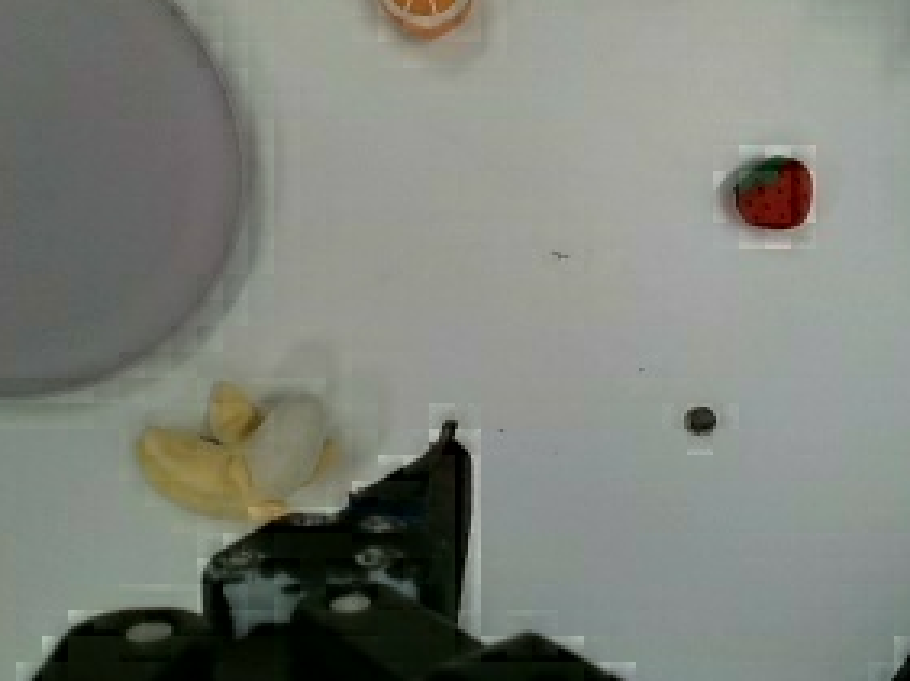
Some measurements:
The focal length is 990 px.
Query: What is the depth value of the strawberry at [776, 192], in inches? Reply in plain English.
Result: The strawberry at [776, 192] is at a depth of 20.0 inches.
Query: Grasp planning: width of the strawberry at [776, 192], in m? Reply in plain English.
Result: The true width of the strawberry at [776, 192] is 0.038 meters.
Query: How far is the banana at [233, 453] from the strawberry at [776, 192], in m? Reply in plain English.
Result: The strawberry at [776, 192] lies at a distance from the banana at [233, 453] of about 0.303 meters.
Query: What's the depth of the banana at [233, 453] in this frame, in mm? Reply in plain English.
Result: Relative to the camera, the banana at [233, 453] sits at a depth of 495 millimeters.
